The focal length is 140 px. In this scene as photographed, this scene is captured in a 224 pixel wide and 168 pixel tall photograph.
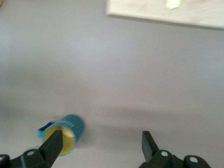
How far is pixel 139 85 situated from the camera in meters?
0.40

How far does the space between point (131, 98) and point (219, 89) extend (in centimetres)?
25.0

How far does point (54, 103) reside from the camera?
41.4 cm

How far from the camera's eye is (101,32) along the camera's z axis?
393mm

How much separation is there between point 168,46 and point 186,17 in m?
0.09

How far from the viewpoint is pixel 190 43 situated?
0.38 meters

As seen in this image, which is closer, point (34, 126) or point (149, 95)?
point (149, 95)

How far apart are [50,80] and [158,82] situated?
1.056 feet

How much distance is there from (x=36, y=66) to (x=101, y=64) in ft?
0.66

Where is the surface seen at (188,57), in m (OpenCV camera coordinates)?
(0.213, -0.078, 0.381)

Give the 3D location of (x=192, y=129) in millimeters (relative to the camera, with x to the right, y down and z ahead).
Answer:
(233, 132, 394)

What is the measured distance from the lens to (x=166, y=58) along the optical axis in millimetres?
385

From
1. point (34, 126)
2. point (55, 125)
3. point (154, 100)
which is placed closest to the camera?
point (55, 125)

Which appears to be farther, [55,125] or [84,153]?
[84,153]

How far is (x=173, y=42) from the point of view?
38.1 centimetres

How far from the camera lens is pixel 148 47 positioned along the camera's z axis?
0.39 metres

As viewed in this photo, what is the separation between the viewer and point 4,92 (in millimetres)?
423
